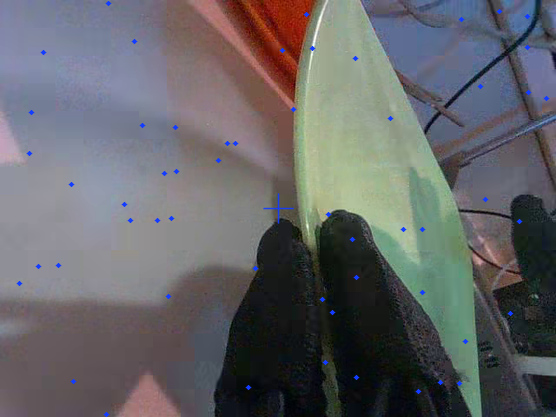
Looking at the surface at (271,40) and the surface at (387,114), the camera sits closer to the surface at (387,114).
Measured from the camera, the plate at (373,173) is 17 centimeters away.
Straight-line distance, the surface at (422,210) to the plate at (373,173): 6 centimeters.
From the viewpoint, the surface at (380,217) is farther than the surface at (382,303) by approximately 11 centimeters.
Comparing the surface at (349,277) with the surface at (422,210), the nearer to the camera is the surface at (349,277).
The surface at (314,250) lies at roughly 9 centimeters from the camera.
